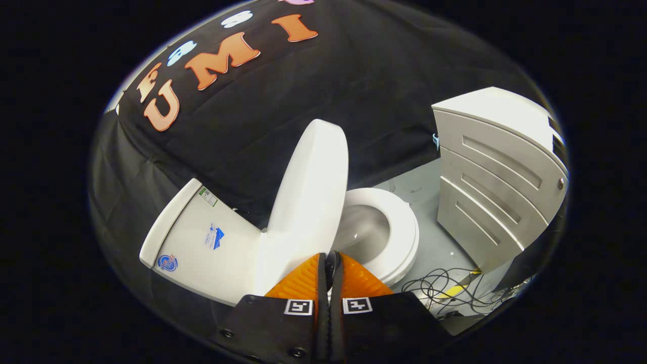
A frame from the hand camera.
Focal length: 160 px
Query: depth of the spot at pixel [332, 97]
Give it in cm.
Result: about 86.1cm
Query: How far back from the lens is the spot at pixel [306, 124]? Give it in cm.
Result: about 94.2cm
Query: If you measured from the camera, how much farther would the spot at pixel [375, 107] be than the spot at pixel [202, 203]? Give it in cm.
Result: about 51.6cm
